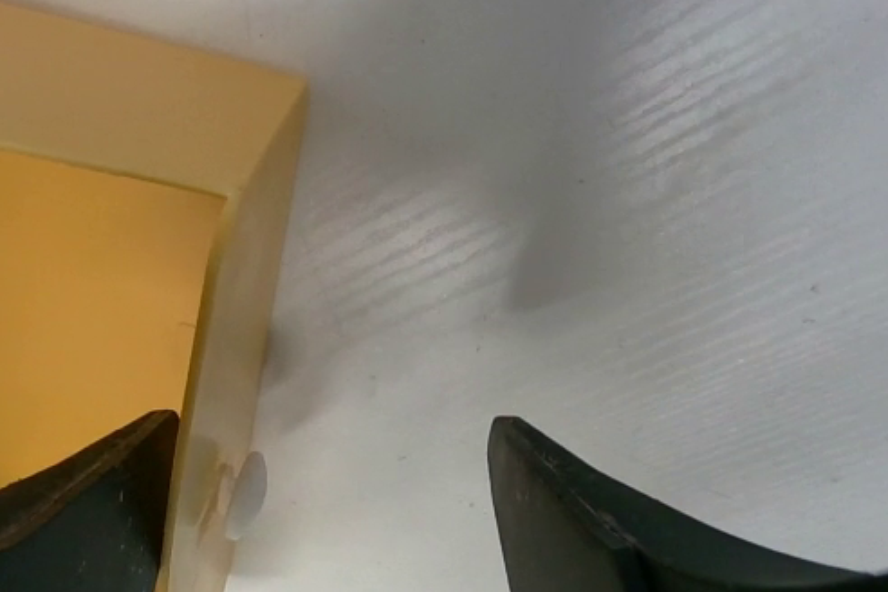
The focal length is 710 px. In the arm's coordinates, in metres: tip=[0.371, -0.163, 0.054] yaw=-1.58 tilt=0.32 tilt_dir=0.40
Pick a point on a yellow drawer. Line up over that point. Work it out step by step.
Yellow drawer: at (8, 302)
Going straight down, the gripper lands at: (356, 342)
Gap right in the image ≈ -0.092 m
Gap up in the image ≈ 0.004 m
Image right, in the arm's axes = (cos(yaw), sin(yaw)) = (cos(-1.58), sin(-1.58)) = (-0.009, -1.000)
Image up, in the arm's axes = (-sin(yaw), cos(yaw)) = (1.000, -0.009)
Move = gap right · image right + gap up · image up = -0.092 · (-0.009, -1.000) + 0.004 · (1.000, -0.009) = (0.005, 0.092) m
Target = tip + move = (0.371, -0.163) + (0.005, 0.092) = (0.376, -0.071) m
Length of the move = √(0.005² + 0.092²) = 0.092 m
Lined up already (within 0.02 m)? 0.092 ≥ 0.02, so no
